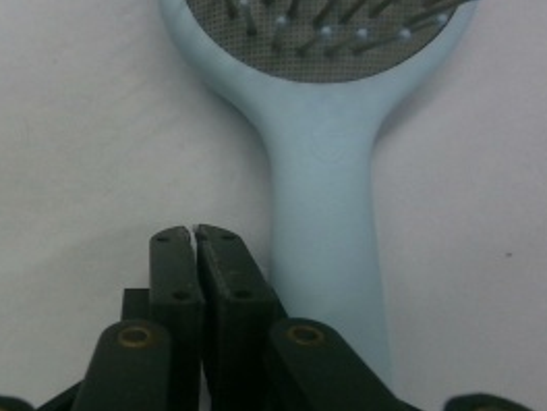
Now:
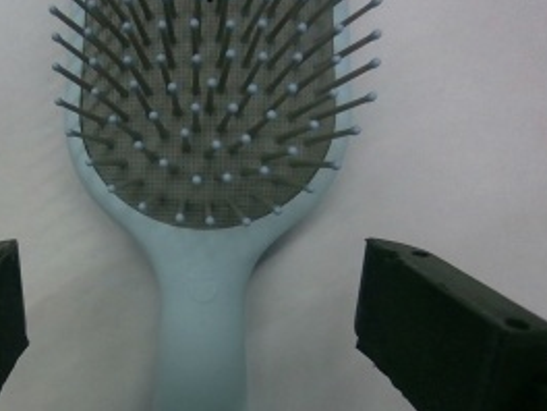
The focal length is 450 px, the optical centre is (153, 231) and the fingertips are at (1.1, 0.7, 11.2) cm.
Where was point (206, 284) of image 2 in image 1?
[333, 143]
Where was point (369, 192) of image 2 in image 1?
[493, 63]
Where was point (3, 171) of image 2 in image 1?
[79, 60]
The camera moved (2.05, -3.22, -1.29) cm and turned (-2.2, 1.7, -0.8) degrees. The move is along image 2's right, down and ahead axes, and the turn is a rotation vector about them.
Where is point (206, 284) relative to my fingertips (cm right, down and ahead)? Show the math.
Same point in image 1: (333, 143)
Lens distortion: small
Corrected for the turn = (333, 143) rotated by (2.2, -1.7, 0.8) degrees = (320, 128)
Parallax in y = 128 - 284 = -156 px
Pixels from centre = 128 - 231 = -103 px
Depth = (focal length * move down - pixels from centre * move ahead) / parallax = (450 * (-3.22) - (-103) * (-1.29)) / (-156) = (-1449 - 132.87) / (-156) = -1581.87 / (-156) = 10.1 cm
Right of the camera = (x - centre x) * depth / focal length = (206 - 153) * 10.1 / 450 = 1.2 cm
Down from the camera = (y - centre y) * depth / focal length = (284 - 231) * 10.1 / 450 = 1.2 cm
From the fingertips = (right, down, depth) - fingertips = (1.2, 1.2, 10.1) - (1.1, 0.7, 11.2) = (0.1, 0.5, -1.1) cm
Between the fingers? yes
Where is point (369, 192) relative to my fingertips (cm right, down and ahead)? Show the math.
Same point in image 1: (493, 63)
Lens distortion: small
Corrected for the turn = (493, 63) rotated by (2.2, -1.7, 0.8) degrees = (480, 52)
Parallax in y = 52 - 192 = -140 px
Pixels from centre = 52 - 231 = -179 px
Depth = (focal length * move down - pixels from centre * move ahead) / parallax = (450 * (-3.22) - (-179) * (-1.29)) / (-140) = (-1449 - 230.91) / (-140) = -1679.91 / (-140) = 12.0 cm
Right of the camera = (x - centre x) * depth / focal length = (369 - 153) * 12.0 / 450 = 5.8 cm
Down from the camera = (y - centre y) * depth / focal length = (192 - 231) * 12.0 / 450 = -1.0 cm
From the fingertips = (right, down, depth) - fingertips = (5.8, -1.0, 12.0) - (1.1, 0.7, 11.2) = (4.7, -1.7, 0.8) cm
Between the fingers? maybe
